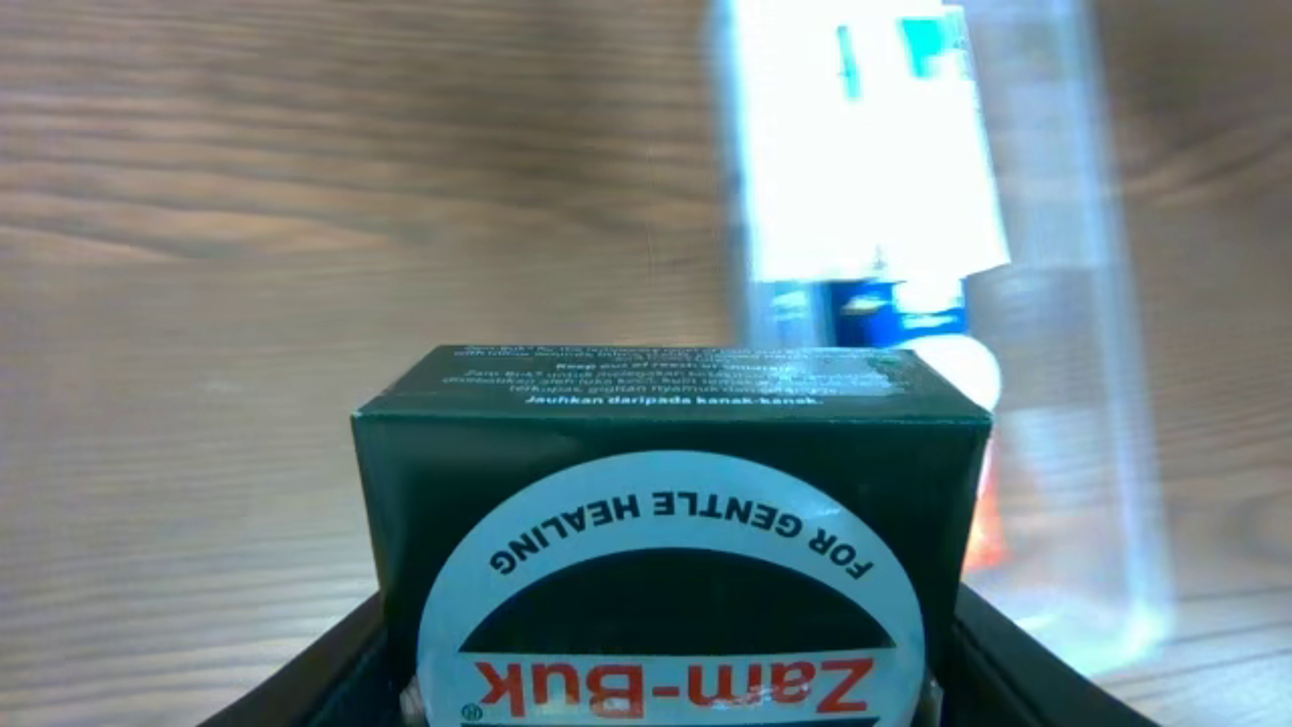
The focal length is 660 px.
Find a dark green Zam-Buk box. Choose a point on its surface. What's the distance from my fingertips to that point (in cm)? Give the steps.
Where the fingertips would meet: at (644, 597), depth ≈ 9.5 cm
Dark green Zam-Buk box: at (671, 515), depth ≈ 6.5 cm
Forward = object depth − fingertip depth = 6.5 − 9.5 = -3.0 cm
Right of the fingertips ≈ 0.3 cm
Down from the fingertips ≈ -1.9 cm
Distance = √(forward² + right² + down²) = √((-3.0)² + 0.3² + (-1.9)²) = 3.6 cm
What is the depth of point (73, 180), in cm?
26.2
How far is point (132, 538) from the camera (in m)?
0.26
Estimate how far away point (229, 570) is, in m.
0.26
